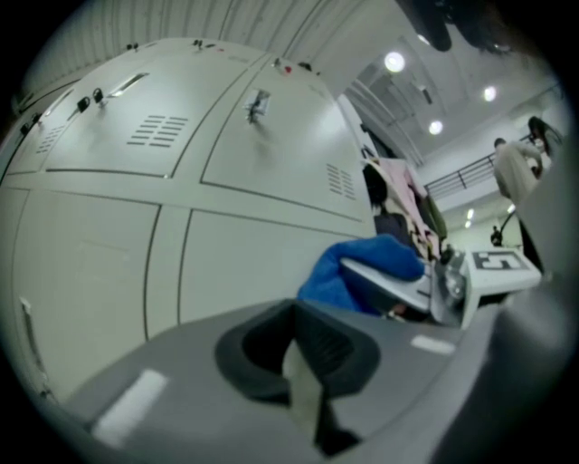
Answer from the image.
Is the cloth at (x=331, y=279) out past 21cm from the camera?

Nope

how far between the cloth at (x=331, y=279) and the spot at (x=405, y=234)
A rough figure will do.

65cm

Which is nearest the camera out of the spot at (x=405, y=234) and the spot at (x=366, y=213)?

Going with the spot at (x=366, y=213).

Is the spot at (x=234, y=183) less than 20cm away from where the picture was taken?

Yep

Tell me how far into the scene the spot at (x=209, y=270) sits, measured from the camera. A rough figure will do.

Somewhere near 11cm.

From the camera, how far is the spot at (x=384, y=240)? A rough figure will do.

13cm, roughly.

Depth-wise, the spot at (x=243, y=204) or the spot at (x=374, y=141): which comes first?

The nearer one is the spot at (x=243, y=204).

